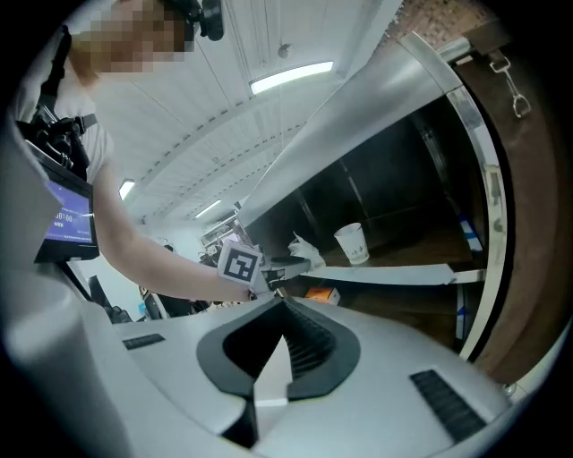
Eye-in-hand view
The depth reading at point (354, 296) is 0.6 meters.
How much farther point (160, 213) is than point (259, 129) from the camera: 0.7 meters.
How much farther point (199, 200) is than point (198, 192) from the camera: 0.5 meters.
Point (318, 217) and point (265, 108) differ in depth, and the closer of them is point (318, 217).
